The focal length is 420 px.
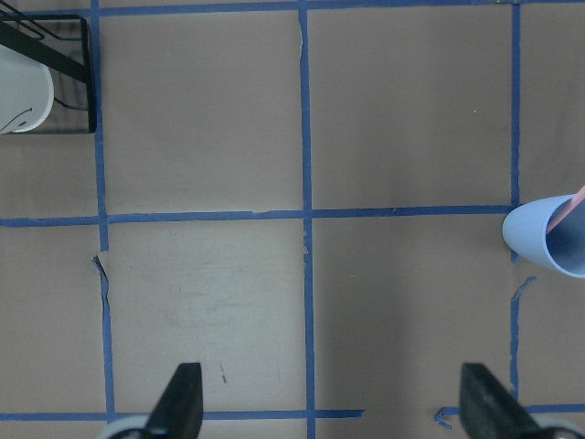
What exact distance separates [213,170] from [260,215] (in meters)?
0.075

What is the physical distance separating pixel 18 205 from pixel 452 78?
526 mm

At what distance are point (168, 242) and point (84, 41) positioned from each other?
24.7 cm

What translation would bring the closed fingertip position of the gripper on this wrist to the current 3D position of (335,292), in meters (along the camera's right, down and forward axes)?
(0.035, 0.026, 0.337)

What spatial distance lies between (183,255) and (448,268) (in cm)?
31.0

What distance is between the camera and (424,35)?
482 mm

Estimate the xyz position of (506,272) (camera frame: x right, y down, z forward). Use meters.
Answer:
(0.247, 0.059, 0.494)

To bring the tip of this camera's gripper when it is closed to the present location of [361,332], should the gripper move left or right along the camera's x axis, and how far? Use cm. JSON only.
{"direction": "right", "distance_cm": 6.6}

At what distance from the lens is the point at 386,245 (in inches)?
19.44

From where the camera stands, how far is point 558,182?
19.23 inches

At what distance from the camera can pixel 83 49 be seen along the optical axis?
0.476 m

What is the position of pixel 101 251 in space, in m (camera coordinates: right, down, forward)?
(-0.228, 0.036, 0.499)

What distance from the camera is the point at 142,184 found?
1.622 ft

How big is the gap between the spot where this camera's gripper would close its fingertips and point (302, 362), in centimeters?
35.8

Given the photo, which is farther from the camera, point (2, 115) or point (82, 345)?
point (82, 345)

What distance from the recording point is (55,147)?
493 mm

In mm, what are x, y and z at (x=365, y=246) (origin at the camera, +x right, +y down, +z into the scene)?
(82, 29, 494)

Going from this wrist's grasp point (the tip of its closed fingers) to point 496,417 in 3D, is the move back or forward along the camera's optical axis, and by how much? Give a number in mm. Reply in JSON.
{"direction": "back", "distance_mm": 42}

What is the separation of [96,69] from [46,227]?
194 mm

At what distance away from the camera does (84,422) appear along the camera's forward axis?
508mm

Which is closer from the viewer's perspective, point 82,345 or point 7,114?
point 7,114

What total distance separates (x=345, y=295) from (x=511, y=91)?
30.2 centimetres

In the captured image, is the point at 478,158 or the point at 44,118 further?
the point at 478,158

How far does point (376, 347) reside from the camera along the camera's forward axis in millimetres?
499

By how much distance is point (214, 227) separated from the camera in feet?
1.626
